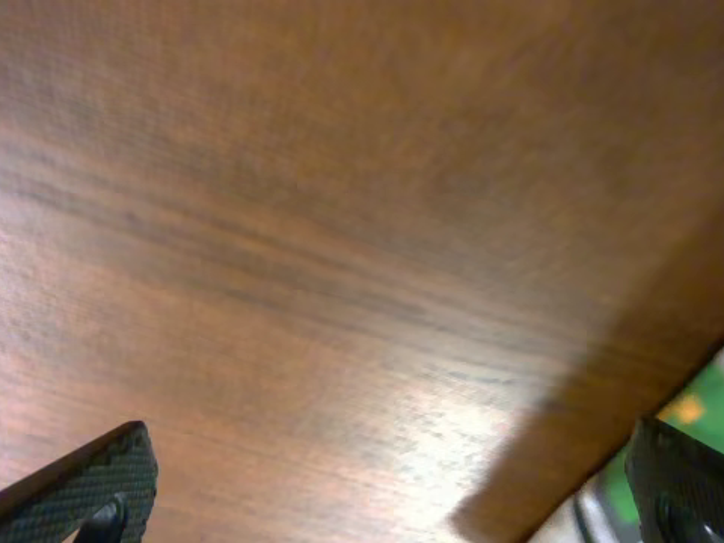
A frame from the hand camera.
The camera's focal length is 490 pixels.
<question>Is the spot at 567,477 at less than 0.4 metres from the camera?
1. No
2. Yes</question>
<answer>2. Yes</answer>
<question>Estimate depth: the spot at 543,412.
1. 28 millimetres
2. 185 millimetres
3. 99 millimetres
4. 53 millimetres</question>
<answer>2. 185 millimetres</answer>
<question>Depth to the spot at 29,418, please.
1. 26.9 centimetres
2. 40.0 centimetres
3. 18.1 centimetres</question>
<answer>3. 18.1 centimetres</answer>
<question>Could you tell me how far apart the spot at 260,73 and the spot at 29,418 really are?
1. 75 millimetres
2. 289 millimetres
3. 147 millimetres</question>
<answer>3. 147 millimetres</answer>
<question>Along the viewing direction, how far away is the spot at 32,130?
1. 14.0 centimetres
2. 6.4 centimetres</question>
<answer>1. 14.0 centimetres</answer>
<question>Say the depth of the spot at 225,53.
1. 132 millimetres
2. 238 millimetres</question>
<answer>1. 132 millimetres</answer>
